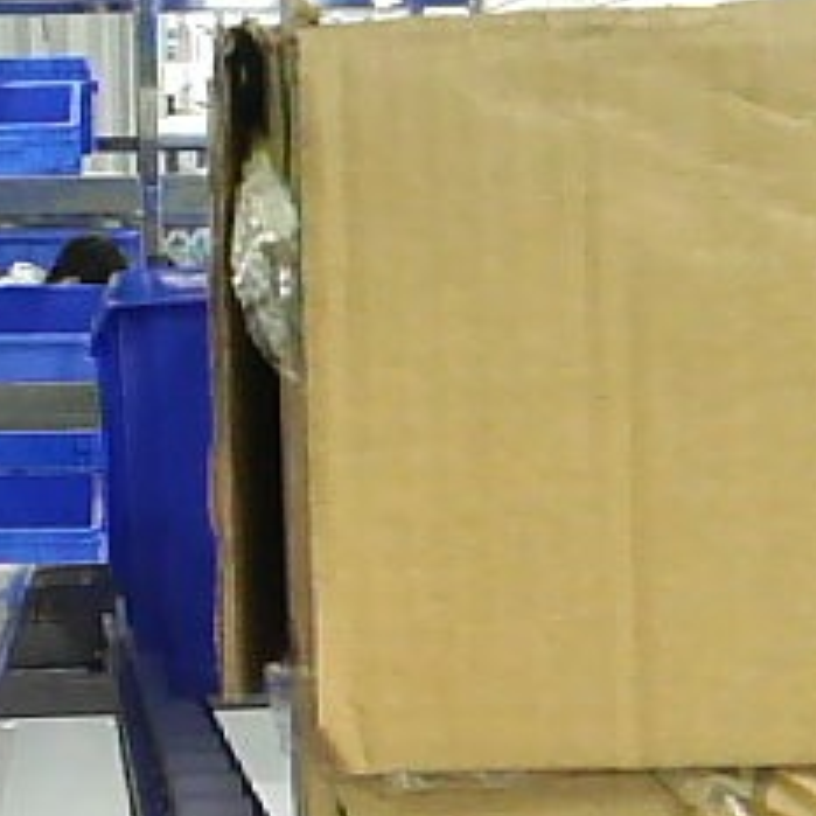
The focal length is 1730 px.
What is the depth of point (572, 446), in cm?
35.4
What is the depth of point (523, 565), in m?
0.356
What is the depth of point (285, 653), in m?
0.400
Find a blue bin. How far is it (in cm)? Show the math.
Location: (155, 383)
Edge pixels: (148, 270), (170, 683)
Size in pixels = sqrt((170 - 148)^2 + (683 - 270)^2) = 414 px
Real size: about 16.8 cm
Depth = focal length * real size / size in pixels = 1730 * 16.8 / 414 = 70.2 cm
